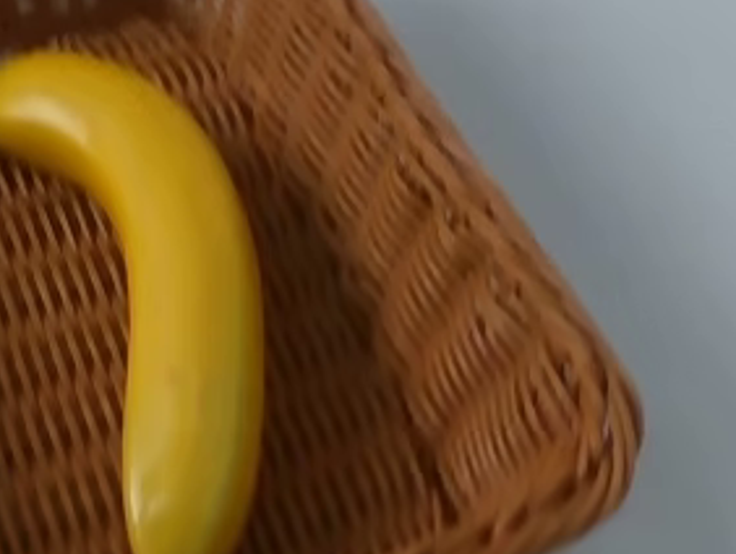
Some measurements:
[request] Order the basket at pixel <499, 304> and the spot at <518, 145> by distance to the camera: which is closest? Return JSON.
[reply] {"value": "basket at pixel <499, 304>"}
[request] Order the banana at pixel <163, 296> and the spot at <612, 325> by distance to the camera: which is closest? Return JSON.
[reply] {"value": "banana at pixel <163, 296>"}
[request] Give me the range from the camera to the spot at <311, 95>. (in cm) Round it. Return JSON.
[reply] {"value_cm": 48}
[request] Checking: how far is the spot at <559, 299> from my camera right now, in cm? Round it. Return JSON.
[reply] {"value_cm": 40}
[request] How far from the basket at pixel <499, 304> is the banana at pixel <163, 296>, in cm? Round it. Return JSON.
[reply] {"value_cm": 9}
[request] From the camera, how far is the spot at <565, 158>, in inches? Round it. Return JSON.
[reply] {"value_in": 21}
